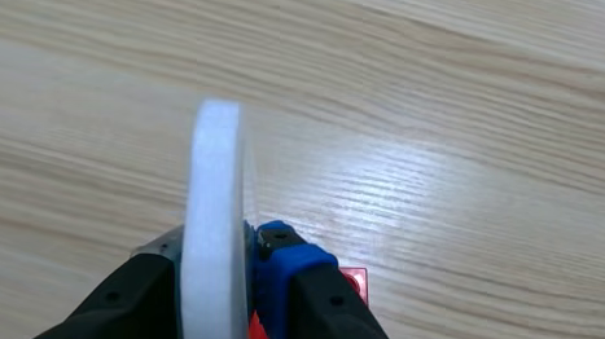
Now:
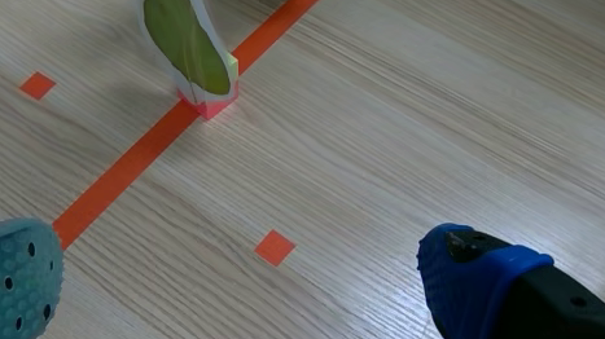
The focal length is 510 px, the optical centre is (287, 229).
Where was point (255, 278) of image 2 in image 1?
out of view
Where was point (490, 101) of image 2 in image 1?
[75, 140]
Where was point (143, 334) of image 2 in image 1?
out of view
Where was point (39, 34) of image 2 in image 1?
out of view
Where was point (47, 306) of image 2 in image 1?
on the gripper
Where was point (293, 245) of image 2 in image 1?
out of view
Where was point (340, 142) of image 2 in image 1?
out of view
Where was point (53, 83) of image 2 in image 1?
out of view
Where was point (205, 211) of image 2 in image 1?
out of view
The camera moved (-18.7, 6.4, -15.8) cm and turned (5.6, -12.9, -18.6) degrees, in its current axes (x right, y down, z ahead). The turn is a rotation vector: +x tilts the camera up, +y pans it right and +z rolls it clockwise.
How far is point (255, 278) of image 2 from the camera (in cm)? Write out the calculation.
Same point in image 1: out of view, so can't triangulate
Estimated depth ≈ 32.1 cm
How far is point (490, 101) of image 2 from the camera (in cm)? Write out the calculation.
Same point in image 1: (75, 140)
Lens distortion: small
Corrected for the turn = (75, 140) rotated by (-5.6, 12.9, 18.6) degrees = (229, 153)
Parallax in x = 229 − 490 = -261 px
Pixels from centre = 229 − 287 = -58 px
Depth = (focal length × move right − pixels from centre × move ahead) / parallax = (510 × (-18.7) − (-58) × (-15.8)) / (-261) = (-9537 − 916.4) / (-261) = -10453.4 / (-261) = 40.1 cm
